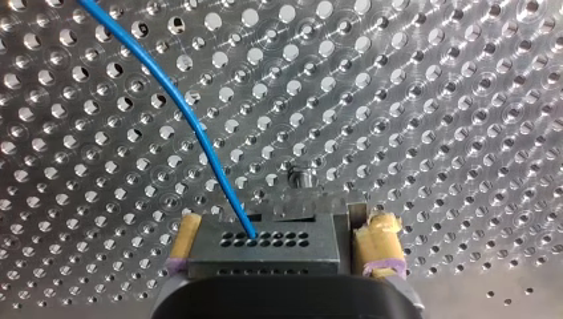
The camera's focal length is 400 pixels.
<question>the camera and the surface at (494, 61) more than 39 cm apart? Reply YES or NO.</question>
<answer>NO</answer>
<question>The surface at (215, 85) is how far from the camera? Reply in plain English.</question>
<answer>The surface at (215, 85) sits about 23.2 cm away.</answer>
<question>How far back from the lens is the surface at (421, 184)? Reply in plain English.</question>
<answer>Around 26.4 cm.</answer>
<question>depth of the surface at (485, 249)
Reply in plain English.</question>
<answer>Around 29.1 cm.</answer>
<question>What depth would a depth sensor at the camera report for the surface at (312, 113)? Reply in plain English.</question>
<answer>Estimated at 24.1 cm.</answer>
